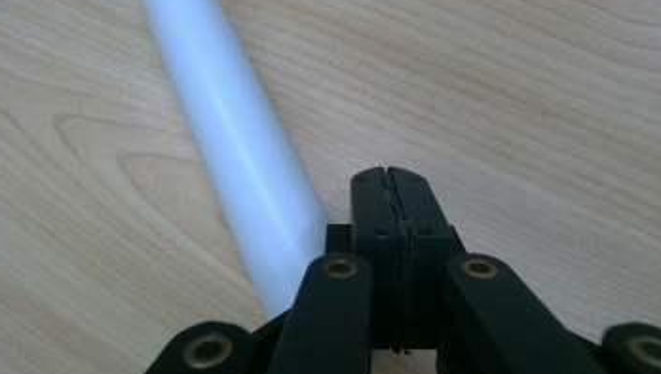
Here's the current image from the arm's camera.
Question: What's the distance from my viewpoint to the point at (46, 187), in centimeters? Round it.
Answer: 14 centimetres

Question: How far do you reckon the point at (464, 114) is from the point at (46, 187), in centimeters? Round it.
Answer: 14 centimetres

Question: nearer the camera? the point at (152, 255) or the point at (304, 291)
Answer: The point at (304, 291)

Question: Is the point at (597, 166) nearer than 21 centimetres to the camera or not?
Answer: Yes

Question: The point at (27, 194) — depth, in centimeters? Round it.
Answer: 14 centimetres

